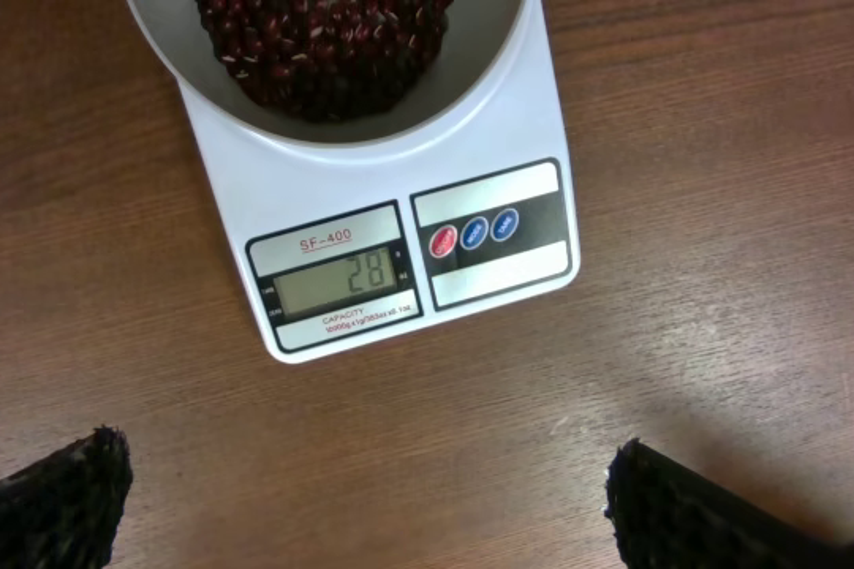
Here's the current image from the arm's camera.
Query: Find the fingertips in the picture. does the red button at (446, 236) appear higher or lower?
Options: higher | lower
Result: higher
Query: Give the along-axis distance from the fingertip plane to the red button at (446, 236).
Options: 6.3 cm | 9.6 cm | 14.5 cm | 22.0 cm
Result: 14.5 cm
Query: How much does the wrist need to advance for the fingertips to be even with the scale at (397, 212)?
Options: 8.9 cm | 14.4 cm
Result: 14.4 cm
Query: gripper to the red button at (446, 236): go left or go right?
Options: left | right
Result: right
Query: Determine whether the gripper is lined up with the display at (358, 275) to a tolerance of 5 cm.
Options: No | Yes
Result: Yes
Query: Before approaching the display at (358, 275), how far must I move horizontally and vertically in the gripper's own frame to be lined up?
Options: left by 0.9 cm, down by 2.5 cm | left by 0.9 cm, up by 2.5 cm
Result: left by 0.9 cm, down by 2.5 cm
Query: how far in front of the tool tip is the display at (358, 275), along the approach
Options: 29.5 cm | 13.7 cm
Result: 13.7 cm
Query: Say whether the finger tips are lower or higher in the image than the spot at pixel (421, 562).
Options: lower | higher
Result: higher
